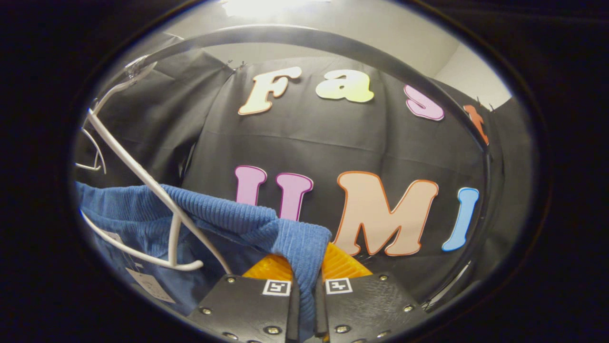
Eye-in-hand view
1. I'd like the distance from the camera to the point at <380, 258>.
Roughly 38 centimeters from the viewpoint.
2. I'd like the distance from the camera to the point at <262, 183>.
Roughly 48 centimeters from the viewpoint.
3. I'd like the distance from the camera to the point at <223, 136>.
Roughly 57 centimeters from the viewpoint.
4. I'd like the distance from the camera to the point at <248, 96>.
Roughly 61 centimeters from the viewpoint.
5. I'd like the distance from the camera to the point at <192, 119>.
Roughly 56 centimeters from the viewpoint.
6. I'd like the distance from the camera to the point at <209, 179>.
Roughly 53 centimeters from the viewpoint.
